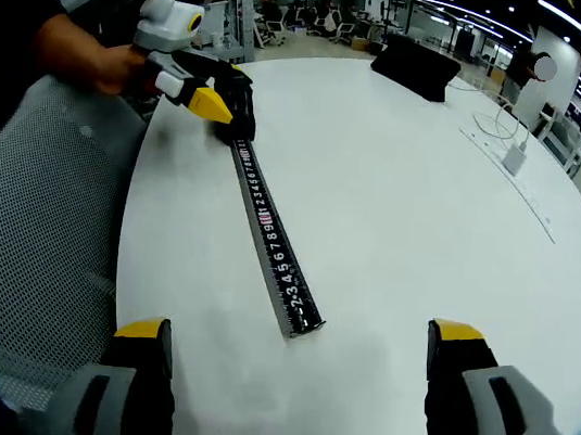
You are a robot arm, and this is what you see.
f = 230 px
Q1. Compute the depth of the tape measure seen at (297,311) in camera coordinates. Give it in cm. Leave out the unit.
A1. 14.7

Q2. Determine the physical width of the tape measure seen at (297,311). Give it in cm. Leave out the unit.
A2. 2.7

